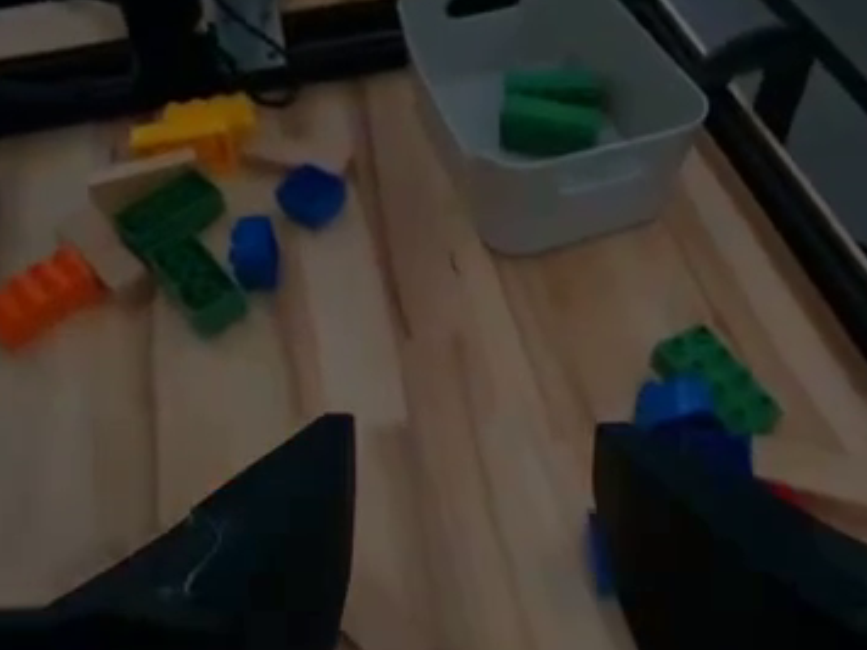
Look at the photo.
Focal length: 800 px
Question: Please say distance from gripper finger tip until the small blue brick at [670, 402]. Use a full sentence.
Answer: The distance from the fingertips to the small blue brick at [670, 402] is 30.2 centimeters.

Question: Determine the axial distance between the fingertips and the small blue block at [312, 191]. Use a full sentence.
Answer: In the pointing direction, the distance still to close between the jaws and the small blue block at [312, 191] is 40.4 centimeters.

Question: how far sideways is the small blue block at [312, 191] from the tool tip
Use a full sentence.
Answer: Compared with the fingertips, the small blue block at [312, 191] sits off to the side by 7.3 centimeters left.

